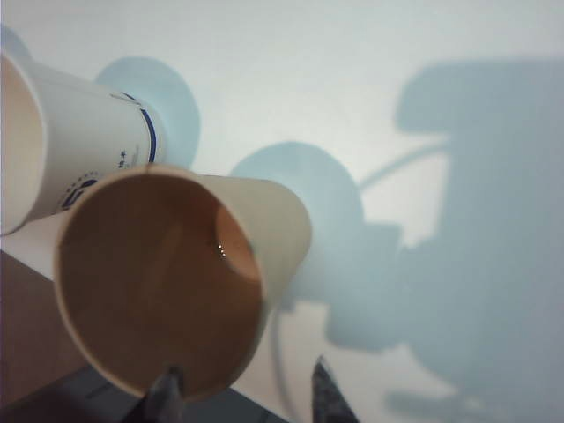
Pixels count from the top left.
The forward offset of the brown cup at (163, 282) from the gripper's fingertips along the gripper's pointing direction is 68 mm.
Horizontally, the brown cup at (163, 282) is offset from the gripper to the left.
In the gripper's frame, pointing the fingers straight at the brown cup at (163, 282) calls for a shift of 46 mm to the left and 35 mm down.
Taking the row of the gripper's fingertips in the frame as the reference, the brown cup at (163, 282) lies above it.
